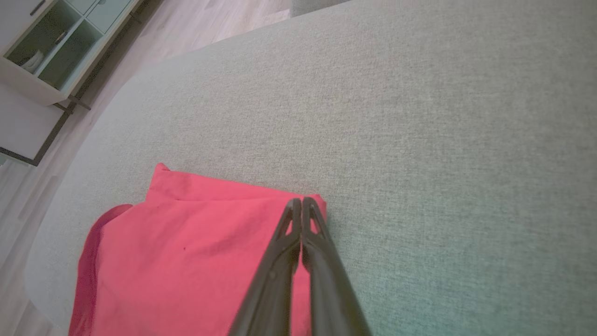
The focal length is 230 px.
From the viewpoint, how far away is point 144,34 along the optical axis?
178.9 cm

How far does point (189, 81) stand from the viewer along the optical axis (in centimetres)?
34.1

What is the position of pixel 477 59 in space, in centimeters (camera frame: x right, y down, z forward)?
(13.4, -9.4, 16.5)

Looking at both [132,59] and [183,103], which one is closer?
[183,103]

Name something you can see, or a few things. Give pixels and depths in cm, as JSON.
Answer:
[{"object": "garment", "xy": [185, 260], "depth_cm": 16.7}]

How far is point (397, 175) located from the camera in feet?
0.508

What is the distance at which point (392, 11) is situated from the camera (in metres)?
0.230

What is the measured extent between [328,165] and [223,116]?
14.9 cm

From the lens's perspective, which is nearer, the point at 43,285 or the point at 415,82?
the point at 415,82

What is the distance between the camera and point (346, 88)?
203mm

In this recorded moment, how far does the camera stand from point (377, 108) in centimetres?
18.2

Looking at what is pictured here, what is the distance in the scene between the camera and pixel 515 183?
0.127m

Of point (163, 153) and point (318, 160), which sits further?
point (163, 153)

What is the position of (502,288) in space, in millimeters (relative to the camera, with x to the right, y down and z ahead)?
(106, 53, 114)

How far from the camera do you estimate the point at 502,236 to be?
12.1 cm

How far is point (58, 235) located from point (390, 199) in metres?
0.476

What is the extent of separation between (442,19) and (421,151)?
139mm

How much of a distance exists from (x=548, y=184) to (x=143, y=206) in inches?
11.38
